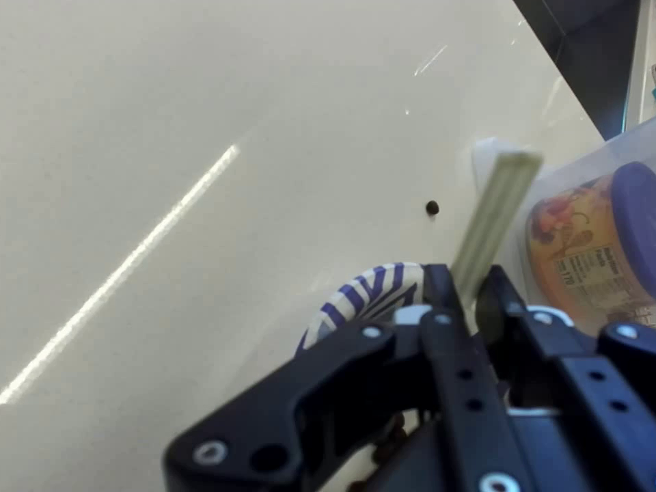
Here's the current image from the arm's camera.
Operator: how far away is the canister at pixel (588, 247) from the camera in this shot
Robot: Roughly 27.2 centimeters from the viewpoint.
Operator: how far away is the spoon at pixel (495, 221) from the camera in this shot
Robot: Roughly 14.8 centimeters from the viewpoint.
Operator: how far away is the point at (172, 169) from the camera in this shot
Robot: Roughly 19.6 centimeters from the viewpoint.
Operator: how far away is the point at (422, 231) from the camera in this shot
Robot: Roughly 27.6 centimeters from the viewpoint.
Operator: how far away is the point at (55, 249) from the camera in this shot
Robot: Roughly 16.5 centimeters from the viewpoint.
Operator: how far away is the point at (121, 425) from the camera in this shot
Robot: Roughly 16.4 centimeters from the viewpoint.
